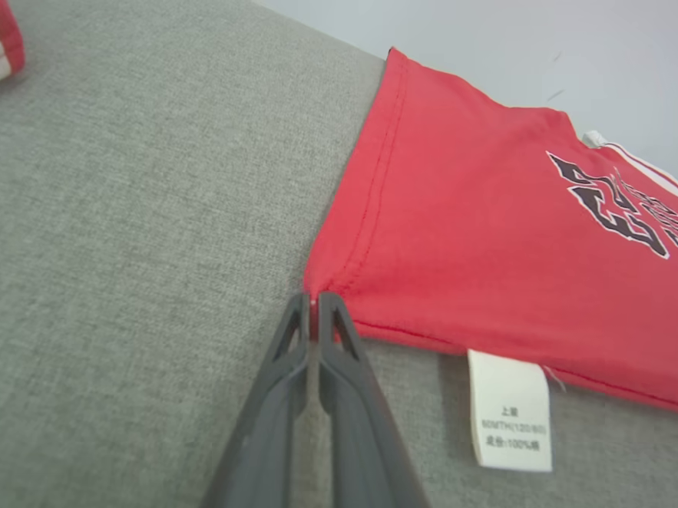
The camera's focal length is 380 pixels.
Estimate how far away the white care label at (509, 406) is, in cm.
10.3
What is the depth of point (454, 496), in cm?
9.9
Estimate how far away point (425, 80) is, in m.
0.240
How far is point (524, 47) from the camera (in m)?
0.438
